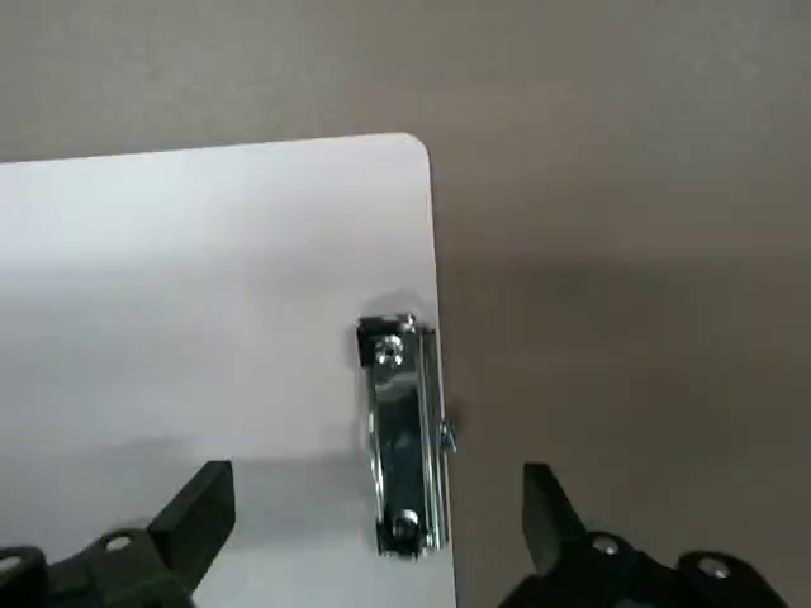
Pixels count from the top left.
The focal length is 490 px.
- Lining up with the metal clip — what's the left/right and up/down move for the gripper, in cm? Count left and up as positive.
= (-1.0, 0.0)
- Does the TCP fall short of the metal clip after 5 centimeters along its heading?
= no
